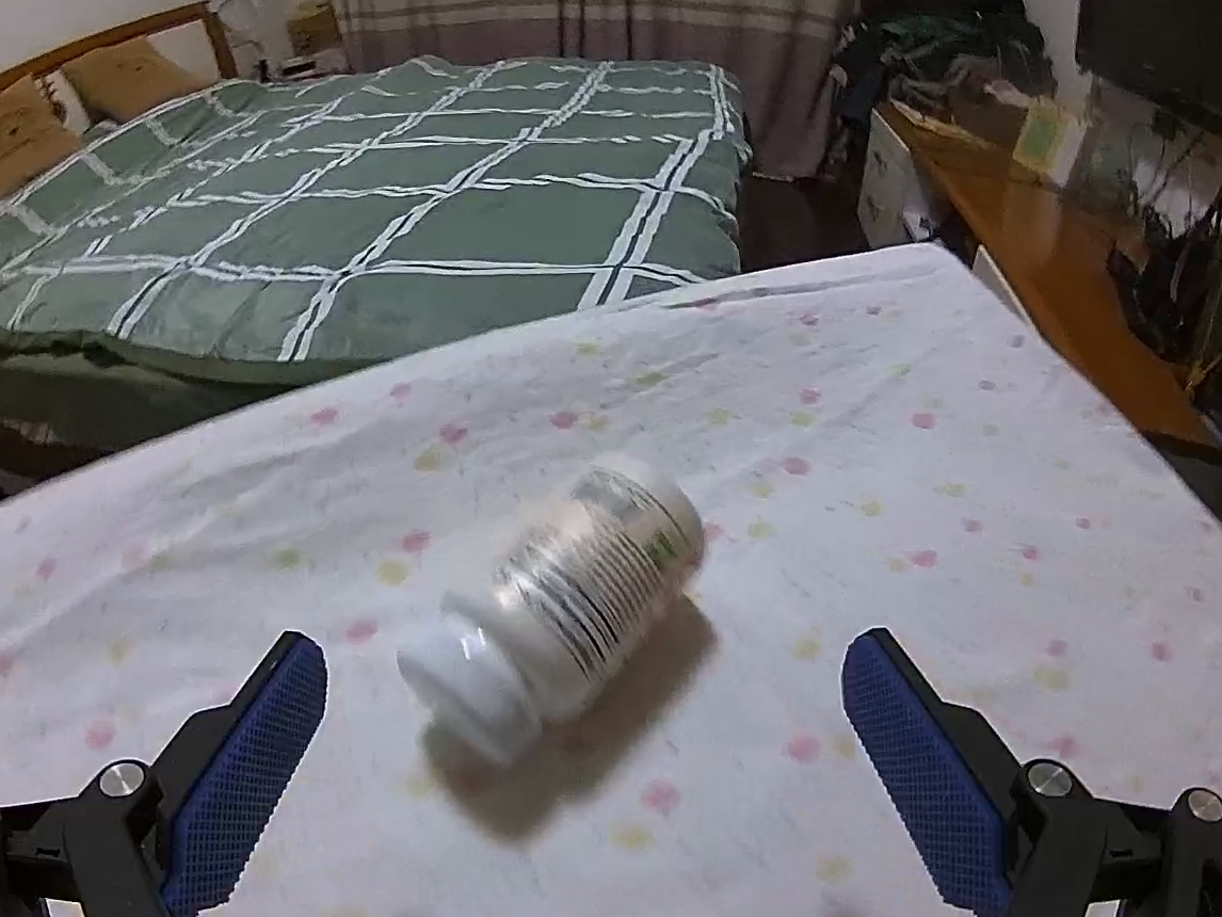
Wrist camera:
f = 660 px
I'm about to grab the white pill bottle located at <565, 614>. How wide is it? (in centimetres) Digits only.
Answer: 4.3
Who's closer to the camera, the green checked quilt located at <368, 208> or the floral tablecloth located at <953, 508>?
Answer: floral tablecloth
